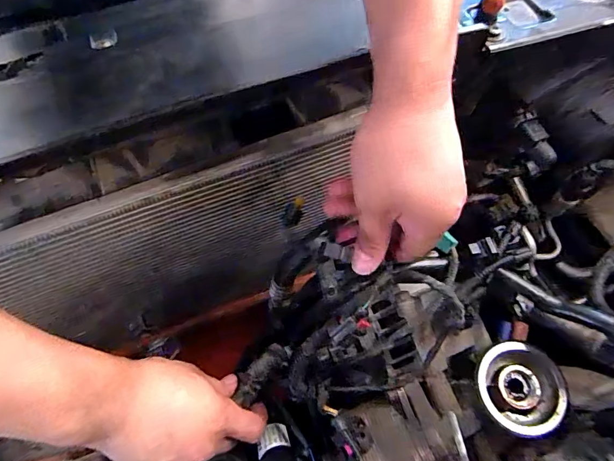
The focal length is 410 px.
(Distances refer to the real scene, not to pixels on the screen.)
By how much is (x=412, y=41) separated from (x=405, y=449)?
0.320 meters

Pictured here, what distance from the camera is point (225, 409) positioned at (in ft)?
1.153

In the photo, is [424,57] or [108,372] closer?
[424,57]

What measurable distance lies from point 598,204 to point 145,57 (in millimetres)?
538

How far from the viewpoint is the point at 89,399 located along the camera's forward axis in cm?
29.0

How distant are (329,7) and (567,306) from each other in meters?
0.361

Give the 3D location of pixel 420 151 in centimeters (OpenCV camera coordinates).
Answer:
(7.4, -5.2, 26.7)

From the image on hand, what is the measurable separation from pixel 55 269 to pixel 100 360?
0.164 metres

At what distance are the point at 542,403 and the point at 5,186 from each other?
1.654ft

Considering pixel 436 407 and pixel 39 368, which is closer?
pixel 39 368

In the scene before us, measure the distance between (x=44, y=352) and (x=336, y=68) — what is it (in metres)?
0.317

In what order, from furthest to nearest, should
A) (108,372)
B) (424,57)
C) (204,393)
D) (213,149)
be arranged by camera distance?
(213,149) → (204,393) → (108,372) → (424,57)

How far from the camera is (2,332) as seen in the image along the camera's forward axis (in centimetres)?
26.2

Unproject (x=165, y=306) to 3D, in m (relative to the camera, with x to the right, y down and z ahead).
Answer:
(-0.212, 0.113, 0.615)

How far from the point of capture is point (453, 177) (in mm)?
288

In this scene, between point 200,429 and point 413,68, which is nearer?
point 413,68

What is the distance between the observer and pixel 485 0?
359 mm

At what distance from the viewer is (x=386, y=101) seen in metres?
0.274

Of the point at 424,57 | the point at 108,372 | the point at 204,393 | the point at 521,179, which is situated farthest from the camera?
the point at 521,179

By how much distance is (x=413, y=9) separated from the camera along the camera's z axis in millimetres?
246

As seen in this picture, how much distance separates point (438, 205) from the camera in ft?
0.916

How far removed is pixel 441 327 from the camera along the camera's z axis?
1.200 feet

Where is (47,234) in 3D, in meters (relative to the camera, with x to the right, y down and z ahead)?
(-0.235, 0.003, 0.364)
